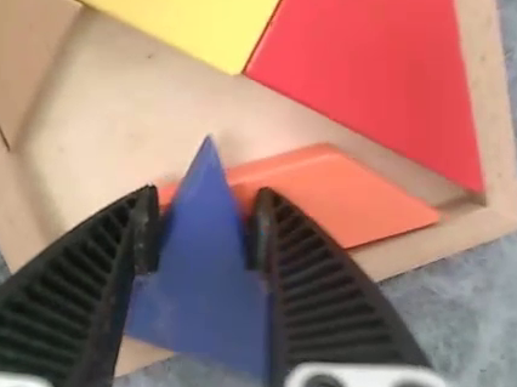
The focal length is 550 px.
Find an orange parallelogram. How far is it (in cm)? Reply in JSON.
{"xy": [339, 192], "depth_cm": 12.8}
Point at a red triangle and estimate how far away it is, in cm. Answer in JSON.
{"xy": [375, 33], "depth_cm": 11.9}
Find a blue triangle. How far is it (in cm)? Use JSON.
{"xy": [203, 283], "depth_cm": 12.0}
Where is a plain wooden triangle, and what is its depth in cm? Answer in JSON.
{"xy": [0, 40], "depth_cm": 10.9}
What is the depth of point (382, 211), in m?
0.131
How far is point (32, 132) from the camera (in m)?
0.120
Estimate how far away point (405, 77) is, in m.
0.123
